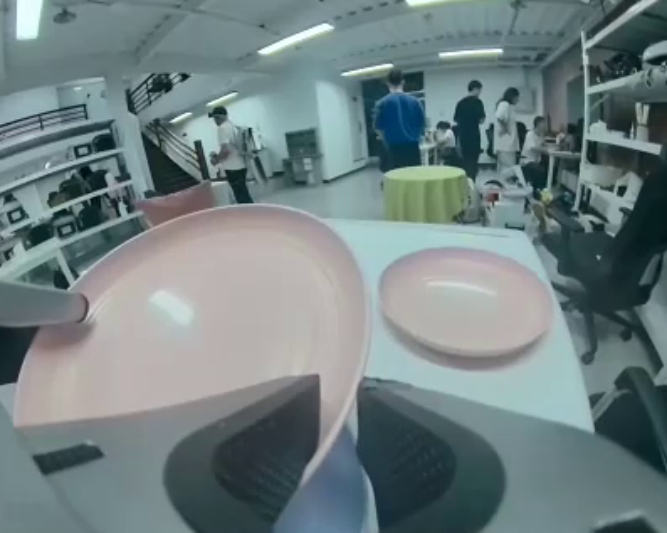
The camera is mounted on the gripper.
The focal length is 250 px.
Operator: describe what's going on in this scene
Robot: a gripper is holding a pink plate over a white table, with another pink plate lying beside it. behind that is a big bright workspace with shelves along the sides, a staircase and a round table covered with a cloth. several people are standing or sitting around in the background.
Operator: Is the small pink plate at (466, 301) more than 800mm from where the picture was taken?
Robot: no
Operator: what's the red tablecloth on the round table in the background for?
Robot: the cloth on that round table is actually yellow-green, not red, and it just seems to be covering the table.
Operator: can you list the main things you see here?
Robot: there are two plates, a gripper, tables, shelves, an office chair, a staircase and several people.
